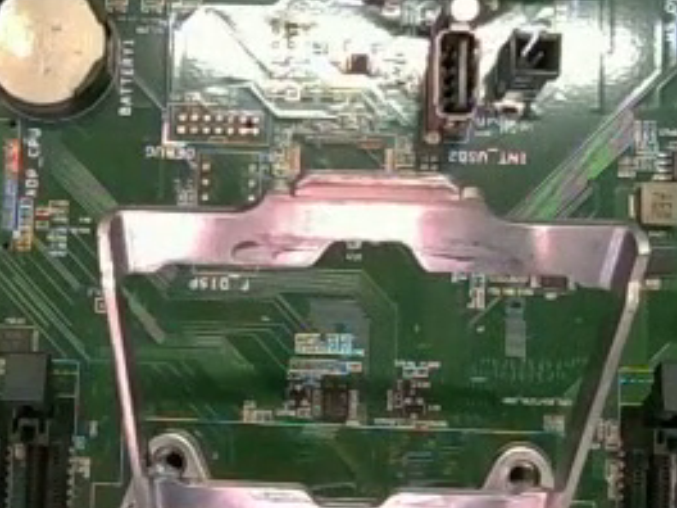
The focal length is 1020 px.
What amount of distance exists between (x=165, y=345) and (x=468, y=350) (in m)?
0.05

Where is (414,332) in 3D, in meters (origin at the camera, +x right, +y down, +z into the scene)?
(0.012, 0.013, 0.164)

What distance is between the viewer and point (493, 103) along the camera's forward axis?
0.556 feet

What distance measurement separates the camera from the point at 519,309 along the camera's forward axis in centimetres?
16.5

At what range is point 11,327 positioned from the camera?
16.2 centimetres

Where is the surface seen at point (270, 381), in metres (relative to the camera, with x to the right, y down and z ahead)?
(-0.011, 0.020, 0.162)

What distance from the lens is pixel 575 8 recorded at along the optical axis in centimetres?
17.2

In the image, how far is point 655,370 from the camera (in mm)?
165

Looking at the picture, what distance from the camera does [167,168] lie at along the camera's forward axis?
16.6 centimetres

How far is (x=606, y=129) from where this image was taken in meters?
0.17

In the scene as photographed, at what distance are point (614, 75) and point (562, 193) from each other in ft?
0.07

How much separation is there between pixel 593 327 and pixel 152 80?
0.269 ft

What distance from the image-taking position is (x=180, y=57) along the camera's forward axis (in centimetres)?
16.8

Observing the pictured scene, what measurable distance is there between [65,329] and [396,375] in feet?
0.18

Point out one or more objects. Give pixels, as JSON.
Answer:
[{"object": "cover", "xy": [370, 227]}]
